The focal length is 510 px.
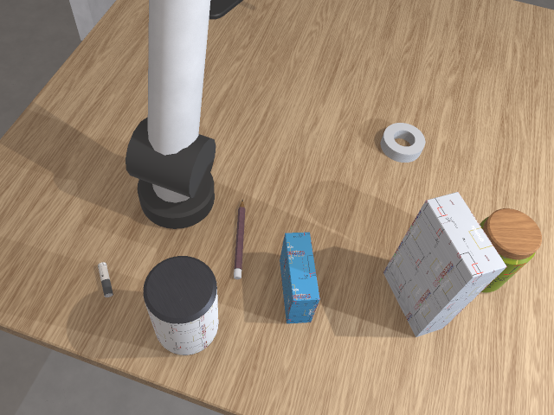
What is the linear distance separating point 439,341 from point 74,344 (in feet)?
1.40

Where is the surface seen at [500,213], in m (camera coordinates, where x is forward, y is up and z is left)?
(0.596, -0.008, -0.257)

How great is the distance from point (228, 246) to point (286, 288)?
4.25 inches

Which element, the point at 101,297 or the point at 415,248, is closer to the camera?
the point at 415,248

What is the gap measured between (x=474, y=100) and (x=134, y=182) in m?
0.56

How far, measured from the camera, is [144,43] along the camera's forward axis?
0.86 m

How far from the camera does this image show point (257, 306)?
61.8 cm

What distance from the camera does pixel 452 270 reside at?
0.50m

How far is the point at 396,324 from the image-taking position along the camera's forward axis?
24.47 inches

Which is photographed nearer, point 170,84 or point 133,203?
point 170,84

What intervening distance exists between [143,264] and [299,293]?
8.25 inches

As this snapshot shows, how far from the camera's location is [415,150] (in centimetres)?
75.1

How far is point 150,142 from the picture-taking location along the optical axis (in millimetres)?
582

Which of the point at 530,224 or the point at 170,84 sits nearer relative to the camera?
the point at 170,84

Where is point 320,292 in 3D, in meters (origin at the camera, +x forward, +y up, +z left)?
(0.636, -0.106, -0.054)

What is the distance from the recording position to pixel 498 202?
0.74m

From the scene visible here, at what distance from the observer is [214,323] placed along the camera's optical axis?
55.2cm
